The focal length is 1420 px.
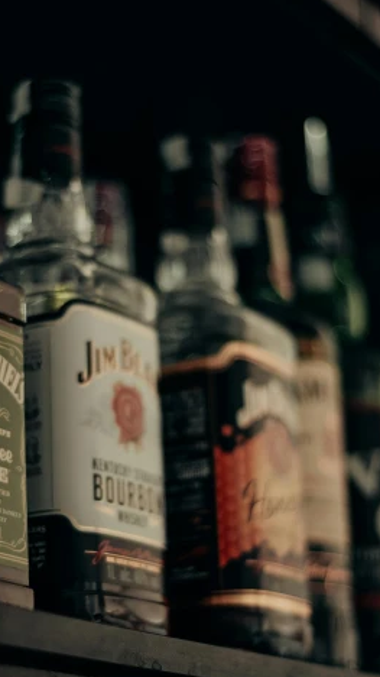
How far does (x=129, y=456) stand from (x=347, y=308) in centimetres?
49

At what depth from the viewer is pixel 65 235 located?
2.94 feet

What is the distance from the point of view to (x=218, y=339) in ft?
3.09

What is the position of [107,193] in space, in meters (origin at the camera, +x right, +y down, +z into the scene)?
(-0.06, -0.11, 1.06)

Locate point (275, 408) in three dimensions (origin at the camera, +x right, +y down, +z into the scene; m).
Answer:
(0.06, 0.05, 0.96)

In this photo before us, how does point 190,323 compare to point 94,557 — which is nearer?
point 94,557

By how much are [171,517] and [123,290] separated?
0.15 meters

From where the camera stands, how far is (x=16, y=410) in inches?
30.3

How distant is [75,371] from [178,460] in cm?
13

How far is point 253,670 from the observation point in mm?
826

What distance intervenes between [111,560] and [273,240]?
40 centimetres

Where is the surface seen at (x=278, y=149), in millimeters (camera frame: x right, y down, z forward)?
(82, -175, 1331)

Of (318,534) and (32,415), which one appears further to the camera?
(318,534)

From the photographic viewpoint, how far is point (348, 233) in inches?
58.6

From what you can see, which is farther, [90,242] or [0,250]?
[0,250]

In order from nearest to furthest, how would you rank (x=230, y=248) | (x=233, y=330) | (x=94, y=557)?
(x=94, y=557)
(x=233, y=330)
(x=230, y=248)

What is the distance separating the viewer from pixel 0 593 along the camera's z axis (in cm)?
71

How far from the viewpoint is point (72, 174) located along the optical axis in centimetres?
90

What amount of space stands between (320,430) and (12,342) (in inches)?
14.1

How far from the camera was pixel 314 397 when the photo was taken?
108 cm

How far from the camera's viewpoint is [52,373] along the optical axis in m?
0.83

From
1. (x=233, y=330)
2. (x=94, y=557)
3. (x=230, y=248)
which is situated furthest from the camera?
(x=230, y=248)

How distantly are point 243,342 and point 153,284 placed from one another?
0.41 metres
